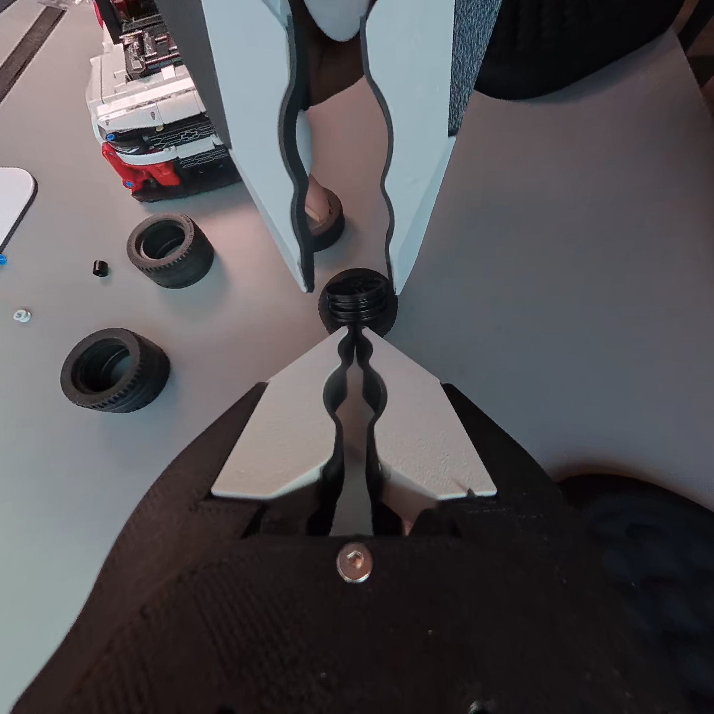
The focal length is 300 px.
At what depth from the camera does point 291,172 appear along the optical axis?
0.365 ft

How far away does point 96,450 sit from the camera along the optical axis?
0.525 ft

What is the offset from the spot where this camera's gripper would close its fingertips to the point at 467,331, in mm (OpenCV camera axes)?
(61, 0, 13)

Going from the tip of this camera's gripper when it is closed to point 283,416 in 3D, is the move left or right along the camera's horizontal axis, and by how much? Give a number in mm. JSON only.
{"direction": "left", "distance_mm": 21}

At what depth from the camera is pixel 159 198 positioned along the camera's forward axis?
0.700ft

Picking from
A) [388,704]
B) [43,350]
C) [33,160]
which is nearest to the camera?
[388,704]

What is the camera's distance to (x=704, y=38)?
1251 millimetres

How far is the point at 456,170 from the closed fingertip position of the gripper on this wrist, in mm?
143

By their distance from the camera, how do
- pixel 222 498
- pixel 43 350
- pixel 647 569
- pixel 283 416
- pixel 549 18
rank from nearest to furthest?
pixel 222 498 < pixel 283 416 < pixel 647 569 < pixel 43 350 < pixel 549 18

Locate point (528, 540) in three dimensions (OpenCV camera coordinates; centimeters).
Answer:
(3.3, 3.5, 5.7)

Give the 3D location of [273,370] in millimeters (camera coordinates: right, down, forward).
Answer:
(-47, 8, 168)

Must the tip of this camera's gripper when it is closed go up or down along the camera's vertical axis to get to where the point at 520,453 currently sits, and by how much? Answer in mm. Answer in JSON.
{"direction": "down", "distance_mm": 38}

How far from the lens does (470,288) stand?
0.573 feet

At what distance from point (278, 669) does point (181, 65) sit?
0.294 m

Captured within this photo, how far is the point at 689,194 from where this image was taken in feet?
0.598

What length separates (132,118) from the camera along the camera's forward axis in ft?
0.603

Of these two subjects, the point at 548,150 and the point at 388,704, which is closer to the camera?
the point at 388,704

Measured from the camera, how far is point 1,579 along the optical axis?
14.2cm

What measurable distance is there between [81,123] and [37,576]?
0.339 m

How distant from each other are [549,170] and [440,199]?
7.5 centimetres

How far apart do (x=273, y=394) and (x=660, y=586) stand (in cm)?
15.2

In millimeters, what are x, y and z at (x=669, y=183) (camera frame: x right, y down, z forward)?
(194, -108, 186)

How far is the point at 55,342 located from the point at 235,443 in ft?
0.633

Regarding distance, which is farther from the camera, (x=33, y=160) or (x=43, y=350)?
(x=33, y=160)

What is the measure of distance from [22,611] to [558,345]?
28.7 cm

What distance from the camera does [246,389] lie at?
0.165 metres

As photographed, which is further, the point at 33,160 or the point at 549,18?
the point at 33,160
